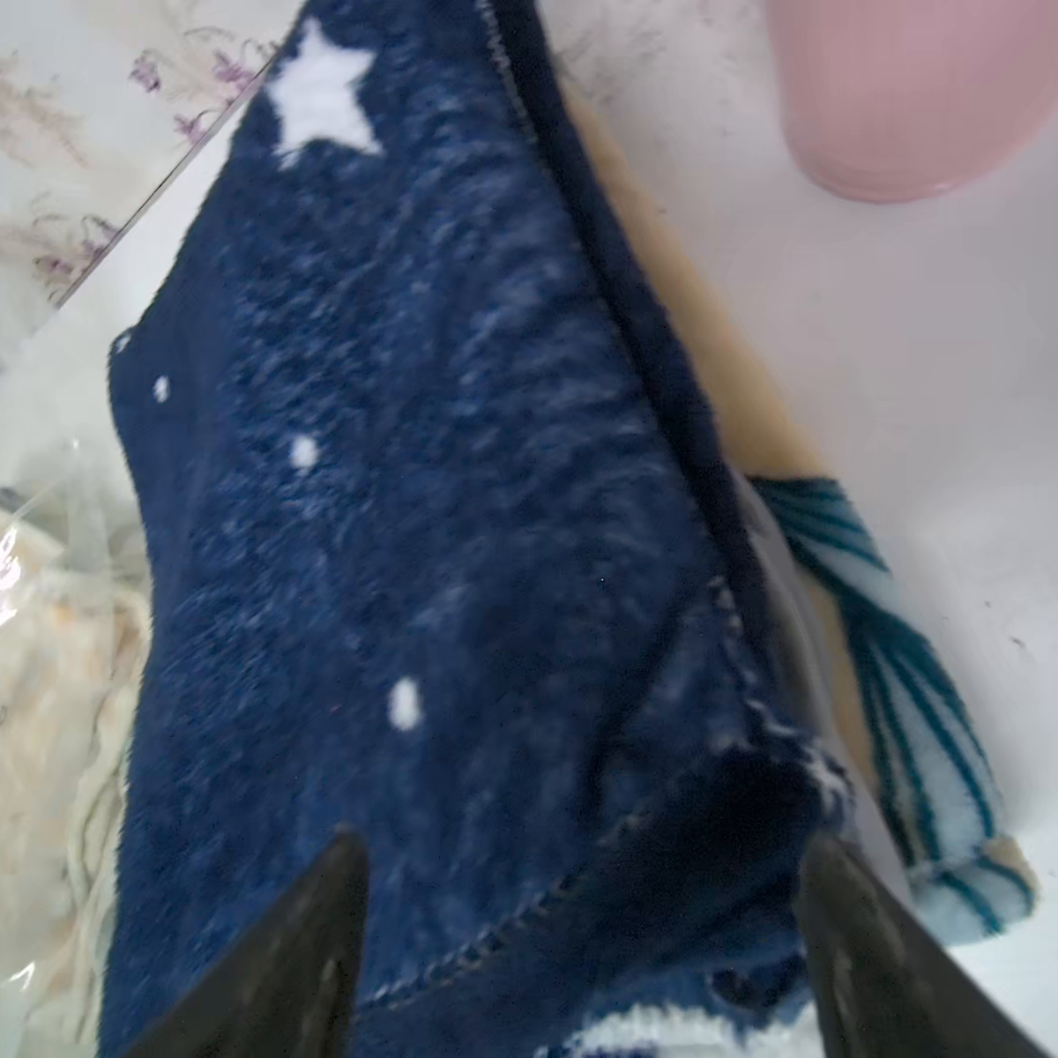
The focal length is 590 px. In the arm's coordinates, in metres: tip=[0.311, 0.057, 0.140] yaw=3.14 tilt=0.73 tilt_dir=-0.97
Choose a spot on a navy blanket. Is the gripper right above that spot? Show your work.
Navy blanket: pixel (435, 513)
Where the gripper would land: (618, 826)
Error right in the picture ≈ -0.056 m
Error up in the picture ≈ 0.061 m
Picture right, in the arm's axes = (cos(yaw), sin(yaw)) = (cos(3.14), sin(3.14)) = (-1.000, 0.002)
Picture up, in the arm's axes = (-sin(yaw), cos(yaw)) = (-0.002, -1.000)
Move = error right × picture right + error up × picture up = -0.056 × (-1.000, 0.002) + 0.061 × (-0.002, -1.000) = (0.056, -0.061) m
New position = tip + move = (0.311, 0.057) + (0.056, -0.061) = (0.367, -0.004) m
Distance to move = √(0.056² + (-0.061)²) = 0.083 m
Lined up (within 0.02 m)? 0.083 ≥ 0.02, so no
